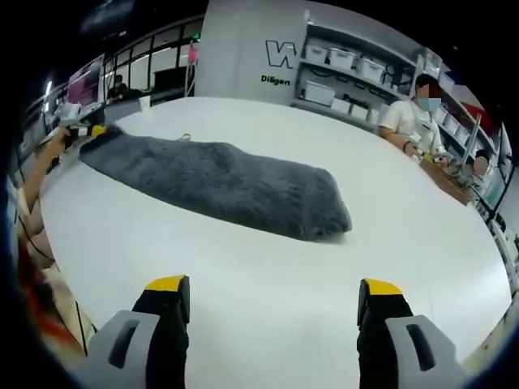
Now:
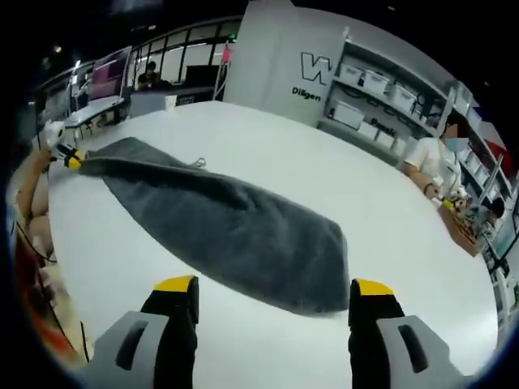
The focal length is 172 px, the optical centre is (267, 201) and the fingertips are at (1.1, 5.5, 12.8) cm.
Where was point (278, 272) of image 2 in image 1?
[275, 207]
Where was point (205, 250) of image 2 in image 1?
[201, 194]
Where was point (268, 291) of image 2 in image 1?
[267, 221]
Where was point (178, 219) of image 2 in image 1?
[171, 177]
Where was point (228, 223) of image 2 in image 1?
[219, 172]
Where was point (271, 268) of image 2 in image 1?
[267, 203]
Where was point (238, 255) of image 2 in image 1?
[233, 195]
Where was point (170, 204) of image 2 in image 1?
[163, 167]
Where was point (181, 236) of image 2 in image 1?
[176, 188]
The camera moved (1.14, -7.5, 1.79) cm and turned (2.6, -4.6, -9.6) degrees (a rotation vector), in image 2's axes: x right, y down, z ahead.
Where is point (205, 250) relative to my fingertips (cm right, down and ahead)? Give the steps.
In image 1: (201, 194)
Lens distortion: too large to triangulate
Depth ≈ 20.6 cm
Right of the camera ≈ -8.1 cm
Down from the camera ≈ 6.3 cm
Offset = (right, down, depth) - fingertips = (-8.1, 6.3, 20.6) - (1.1, 5.5, 12.8) = (-9.2, 0.8, 7.8) cm
Is that point where the fingertips would close? no
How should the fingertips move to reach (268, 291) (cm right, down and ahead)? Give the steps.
In image 1: (267, 221)
Lens distortion: too large to triangulate
Depth ≈ 18.5 cm
Right of the camera ≈ 0.0 cm
Down from the camera ≈ 10.7 cm
Offset = (right, down, depth) - fingertips = (0.0, 10.7, 18.5) - (1.1, 5.5, 12.8) = (-1.1, 5.2, 5.7) cm
Is that point where the fingertips would close? no
